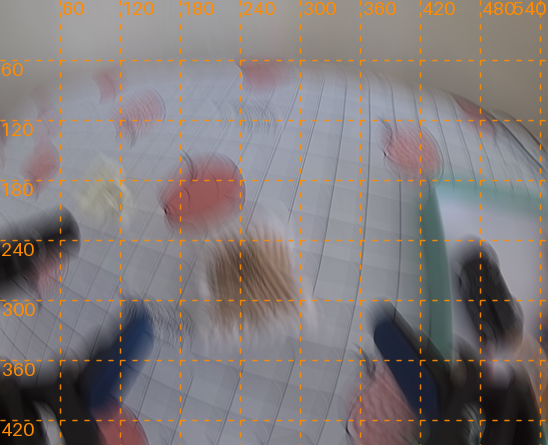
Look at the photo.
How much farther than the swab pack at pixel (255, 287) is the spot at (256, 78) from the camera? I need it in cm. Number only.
15.9

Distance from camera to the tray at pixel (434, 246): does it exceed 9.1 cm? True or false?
True

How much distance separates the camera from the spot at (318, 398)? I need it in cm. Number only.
13.4

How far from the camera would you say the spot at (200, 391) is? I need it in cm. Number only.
13.9

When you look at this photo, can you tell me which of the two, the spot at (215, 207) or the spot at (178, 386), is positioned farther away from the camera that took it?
spot at (215, 207)

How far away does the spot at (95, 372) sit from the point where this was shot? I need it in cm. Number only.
5.6

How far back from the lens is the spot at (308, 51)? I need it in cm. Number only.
34.2

